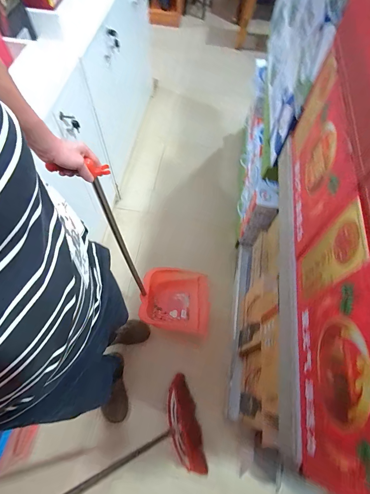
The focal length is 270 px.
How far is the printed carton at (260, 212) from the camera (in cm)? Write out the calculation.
Edge pixels: (275, 182), (244, 246)
True size ~ 33.7 cm
Apparent size = sqrt((275 - 244)**2 + (246 - 182)**2) = 71 px
Depth = focal length * true size / apparent size = 270 * 33.7 / 71 = 128.2 cm
